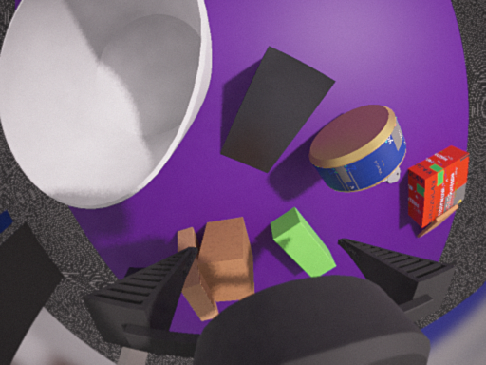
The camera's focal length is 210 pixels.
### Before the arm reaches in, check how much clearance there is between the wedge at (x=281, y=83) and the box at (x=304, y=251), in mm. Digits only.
52

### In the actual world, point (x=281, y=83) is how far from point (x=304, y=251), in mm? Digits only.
176

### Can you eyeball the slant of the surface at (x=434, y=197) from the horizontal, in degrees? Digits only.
0

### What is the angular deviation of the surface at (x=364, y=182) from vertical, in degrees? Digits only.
63

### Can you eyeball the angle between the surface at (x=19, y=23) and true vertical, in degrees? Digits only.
4

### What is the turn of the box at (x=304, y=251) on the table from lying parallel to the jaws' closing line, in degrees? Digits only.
52

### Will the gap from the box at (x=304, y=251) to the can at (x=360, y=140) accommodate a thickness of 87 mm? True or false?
false

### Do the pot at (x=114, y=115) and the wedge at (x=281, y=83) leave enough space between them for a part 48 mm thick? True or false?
false

